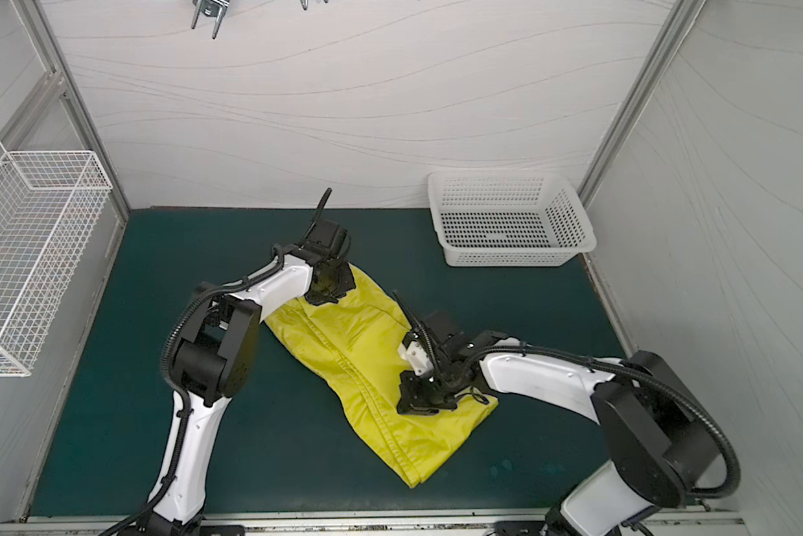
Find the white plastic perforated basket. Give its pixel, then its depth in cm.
(538, 219), 121.4 cm
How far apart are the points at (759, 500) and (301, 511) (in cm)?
73.2
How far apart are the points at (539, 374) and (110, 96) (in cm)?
96.1
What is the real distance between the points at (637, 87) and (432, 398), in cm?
77.5
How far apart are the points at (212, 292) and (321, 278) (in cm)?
23.5
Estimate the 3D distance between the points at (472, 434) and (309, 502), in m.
0.309
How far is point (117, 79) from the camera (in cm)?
97.2
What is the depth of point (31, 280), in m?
0.607
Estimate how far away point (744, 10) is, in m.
0.784
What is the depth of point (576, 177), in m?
1.186
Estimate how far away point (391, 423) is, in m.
0.867
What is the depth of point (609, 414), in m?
0.467
